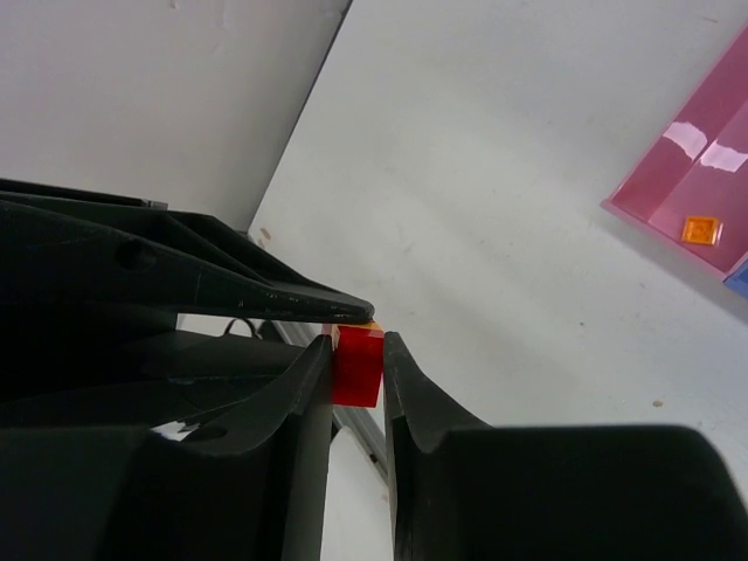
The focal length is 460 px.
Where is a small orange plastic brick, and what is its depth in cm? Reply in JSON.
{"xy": [699, 228], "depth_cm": 28.3}
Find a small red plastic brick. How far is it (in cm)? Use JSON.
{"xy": [359, 344], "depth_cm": 14.4}
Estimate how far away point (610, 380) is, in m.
0.322
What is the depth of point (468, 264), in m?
0.413
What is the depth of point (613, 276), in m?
0.326
